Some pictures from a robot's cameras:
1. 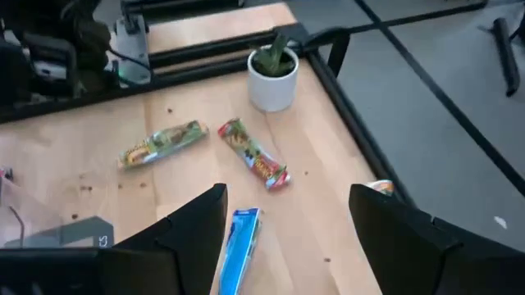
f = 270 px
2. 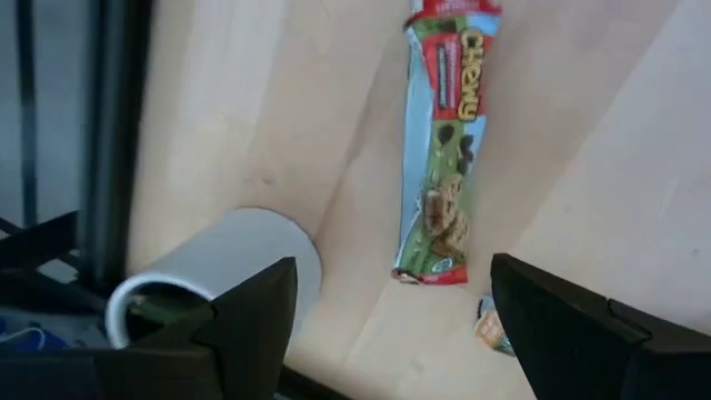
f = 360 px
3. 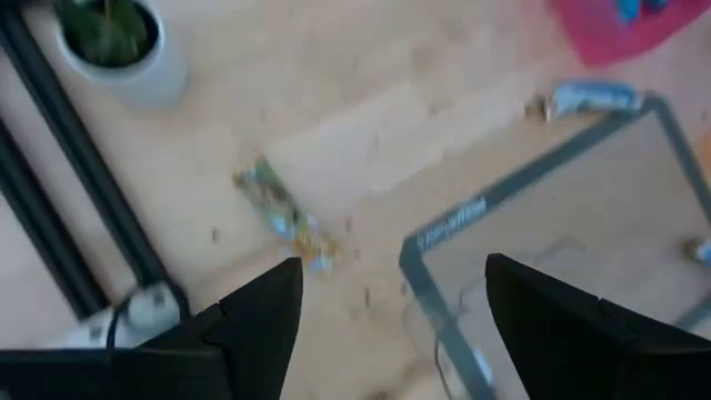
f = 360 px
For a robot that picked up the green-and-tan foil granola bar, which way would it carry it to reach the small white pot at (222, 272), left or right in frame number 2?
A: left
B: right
A
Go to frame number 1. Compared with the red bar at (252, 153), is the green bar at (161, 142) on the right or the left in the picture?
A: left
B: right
A
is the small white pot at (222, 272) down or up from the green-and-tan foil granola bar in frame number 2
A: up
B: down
B
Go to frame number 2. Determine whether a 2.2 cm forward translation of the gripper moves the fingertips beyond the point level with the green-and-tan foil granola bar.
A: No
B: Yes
A
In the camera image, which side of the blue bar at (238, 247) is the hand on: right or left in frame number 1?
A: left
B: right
B
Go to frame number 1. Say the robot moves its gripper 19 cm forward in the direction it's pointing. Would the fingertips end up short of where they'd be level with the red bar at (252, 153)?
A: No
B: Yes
B
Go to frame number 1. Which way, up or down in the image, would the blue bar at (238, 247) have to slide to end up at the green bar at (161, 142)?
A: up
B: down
A
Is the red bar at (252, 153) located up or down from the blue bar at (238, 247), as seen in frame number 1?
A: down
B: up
B
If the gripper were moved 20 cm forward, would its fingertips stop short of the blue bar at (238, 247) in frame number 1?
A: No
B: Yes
A
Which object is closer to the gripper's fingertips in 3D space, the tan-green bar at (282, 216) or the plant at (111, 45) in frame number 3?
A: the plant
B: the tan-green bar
B
